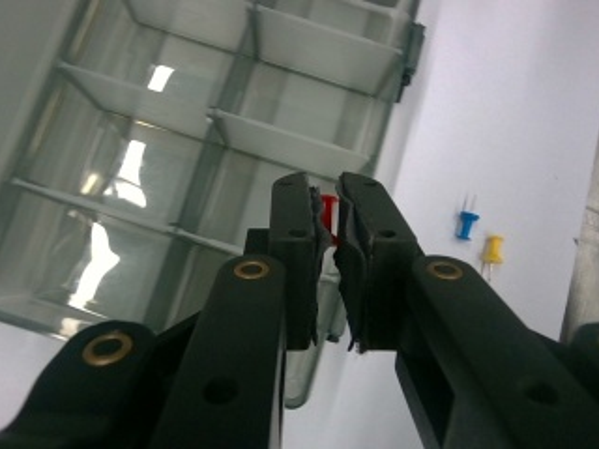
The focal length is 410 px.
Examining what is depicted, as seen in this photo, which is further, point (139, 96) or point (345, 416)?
point (345, 416)

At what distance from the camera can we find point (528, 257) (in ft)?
0.668

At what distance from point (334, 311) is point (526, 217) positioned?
118 mm

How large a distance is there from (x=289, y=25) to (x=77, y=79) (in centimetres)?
8.9

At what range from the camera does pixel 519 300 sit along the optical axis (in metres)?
0.200

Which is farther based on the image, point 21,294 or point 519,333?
point 21,294

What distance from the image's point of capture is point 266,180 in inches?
7.74

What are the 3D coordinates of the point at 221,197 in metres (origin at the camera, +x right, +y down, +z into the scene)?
(-0.037, -0.013, 0.193)

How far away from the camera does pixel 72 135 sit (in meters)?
0.189

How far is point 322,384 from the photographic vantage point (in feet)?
0.618

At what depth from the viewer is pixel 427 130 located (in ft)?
0.680

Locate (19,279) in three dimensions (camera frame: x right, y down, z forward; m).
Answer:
(-0.128, 0.025, 0.182)

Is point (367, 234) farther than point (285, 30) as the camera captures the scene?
No

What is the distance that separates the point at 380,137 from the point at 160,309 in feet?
0.405

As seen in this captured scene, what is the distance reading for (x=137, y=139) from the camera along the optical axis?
194 millimetres

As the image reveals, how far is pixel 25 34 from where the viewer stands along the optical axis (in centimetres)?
19.5

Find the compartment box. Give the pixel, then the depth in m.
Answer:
[131, 169], 0.192 m

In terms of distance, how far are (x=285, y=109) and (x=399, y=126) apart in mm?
59
